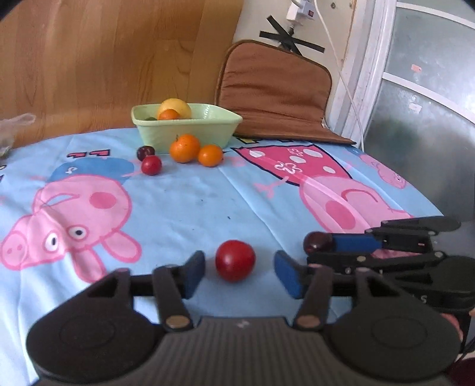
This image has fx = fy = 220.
Q1. need width of the red fruit at x=234, y=262
[1] 0.3 centimetres
[2] 0.6 centimetres
[3] 1.3 centimetres
[4] 2.8 centimetres
A1. 4

Q2. How far does the camera sit from the red fruit at x=234, y=262?
[1] 7.3 centimetres
[2] 14.5 centimetres
A2. 2

Q3. camera to the big yellow fruit at x=180, y=106 distance pls
[1] 61.0 centimetres
[2] 35.4 centimetres
A3. 2

